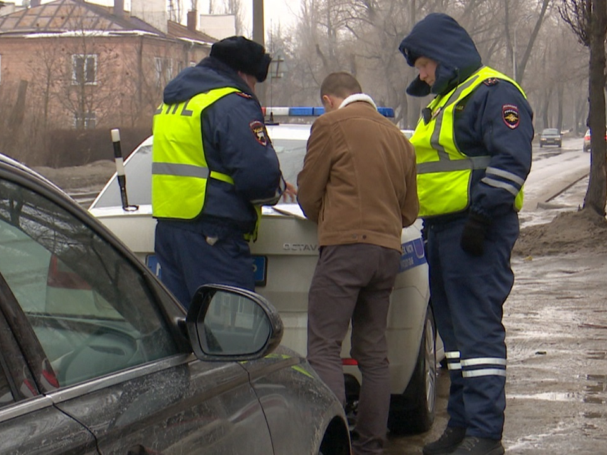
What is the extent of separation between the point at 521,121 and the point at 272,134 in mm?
1587

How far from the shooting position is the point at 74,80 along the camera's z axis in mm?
37712

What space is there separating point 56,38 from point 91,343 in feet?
144

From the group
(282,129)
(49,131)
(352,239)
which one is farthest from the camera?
(49,131)

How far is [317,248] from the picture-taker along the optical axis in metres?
4.59

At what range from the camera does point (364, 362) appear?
452 centimetres

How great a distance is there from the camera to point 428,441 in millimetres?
5150

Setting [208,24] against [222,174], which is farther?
[208,24]

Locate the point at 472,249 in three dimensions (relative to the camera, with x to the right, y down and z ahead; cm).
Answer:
(75, 10, 452)

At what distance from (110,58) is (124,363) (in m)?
38.9

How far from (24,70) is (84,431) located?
5834 cm

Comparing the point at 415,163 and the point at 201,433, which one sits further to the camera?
the point at 415,163

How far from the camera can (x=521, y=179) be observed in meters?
4.50

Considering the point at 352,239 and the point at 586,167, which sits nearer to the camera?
the point at 352,239

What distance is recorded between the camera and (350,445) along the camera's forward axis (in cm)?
327

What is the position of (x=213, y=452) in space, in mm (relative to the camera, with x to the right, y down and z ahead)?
(-197, 493, 2204)

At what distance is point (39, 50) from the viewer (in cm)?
4413

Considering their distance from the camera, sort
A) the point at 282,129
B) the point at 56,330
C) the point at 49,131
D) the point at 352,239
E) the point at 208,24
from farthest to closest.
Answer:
the point at 208,24 → the point at 49,131 → the point at 282,129 → the point at 352,239 → the point at 56,330

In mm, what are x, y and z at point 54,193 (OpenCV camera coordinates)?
(-522, -72, 2103)

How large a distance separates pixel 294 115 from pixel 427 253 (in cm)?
182

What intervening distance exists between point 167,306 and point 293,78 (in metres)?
68.6

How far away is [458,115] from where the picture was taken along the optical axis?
465 cm

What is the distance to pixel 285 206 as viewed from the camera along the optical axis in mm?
4941
